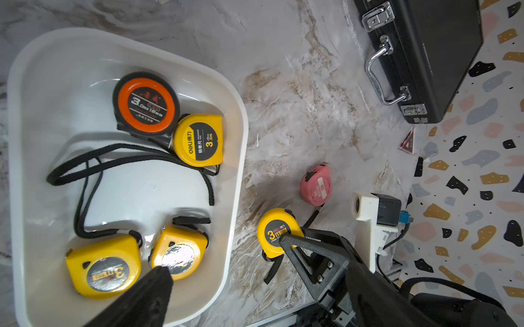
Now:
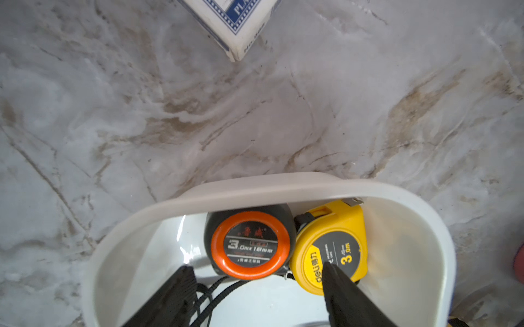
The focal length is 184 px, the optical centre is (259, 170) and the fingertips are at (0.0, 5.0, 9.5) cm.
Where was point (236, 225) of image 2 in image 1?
[140, 86]
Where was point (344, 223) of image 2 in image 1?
[210, 120]
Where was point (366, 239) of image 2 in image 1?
[222, 137]
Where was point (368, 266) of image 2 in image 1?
[222, 154]
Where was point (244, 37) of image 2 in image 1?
out of view
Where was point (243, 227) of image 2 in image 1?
[145, 90]
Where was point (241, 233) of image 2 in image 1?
[142, 94]
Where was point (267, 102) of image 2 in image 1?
[176, 39]
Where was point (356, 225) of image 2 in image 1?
[217, 125]
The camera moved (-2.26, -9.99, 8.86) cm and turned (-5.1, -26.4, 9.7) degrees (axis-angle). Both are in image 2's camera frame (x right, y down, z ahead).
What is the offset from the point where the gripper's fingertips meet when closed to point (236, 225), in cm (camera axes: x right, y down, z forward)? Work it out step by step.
Match in image 1: (140, 86)
Lens distortion: small, but non-square pixels can throw off triangulation
Estimated depth ~ 9.9 cm
Right of the camera ~ -1.2 cm
Down from the camera ~ 2.8 cm
Offset = (right, down, depth) - fingertips = (-1.2, 2.8, 9.9) - (0.0, 5.0, 9.5) = (-1.2, -2.2, 0.4) cm
Between the fingers? no
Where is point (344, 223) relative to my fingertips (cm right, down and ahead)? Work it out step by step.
Match in image 1: (210, 120)
Lens distortion: small, but non-square pixels can throw off triangulation
Estimated depth ~ 11.7 cm
Right of the camera ~ 5.4 cm
Down from the camera ~ 3.1 cm
Offset = (right, down, depth) - fingertips = (5.4, 3.1, 11.7) - (0.0, 5.0, 9.5) = (5.4, -1.9, 2.2) cm
Between the fingers? no
